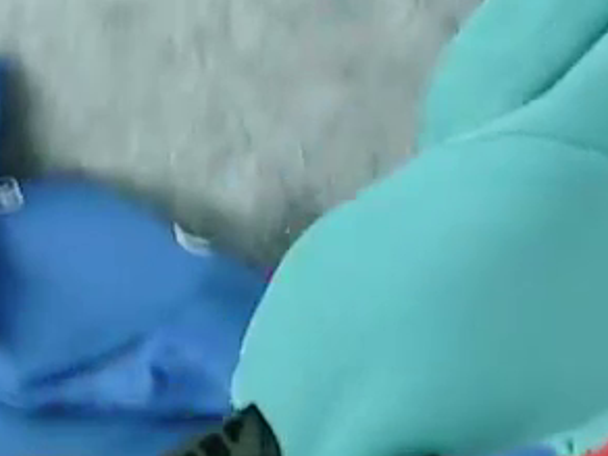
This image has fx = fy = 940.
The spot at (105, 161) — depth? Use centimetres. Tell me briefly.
The z-distance from the camera to the spot at (105, 161) is 32.2 cm.
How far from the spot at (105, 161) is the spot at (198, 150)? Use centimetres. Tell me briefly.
The 3D distance between the spot at (198, 150) and the spot at (105, 161) comes to 3.4 cm.
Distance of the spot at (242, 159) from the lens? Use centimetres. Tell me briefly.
From where the picture was taken, the spot at (242, 159) is about 30.6 cm away.
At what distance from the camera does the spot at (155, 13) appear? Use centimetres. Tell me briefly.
The z-distance from the camera to the spot at (155, 13) is 31.8 cm.
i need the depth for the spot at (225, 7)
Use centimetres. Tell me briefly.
In camera coordinates, the spot at (225, 7) has a depth of 31.0 cm.
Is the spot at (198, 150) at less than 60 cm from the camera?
yes
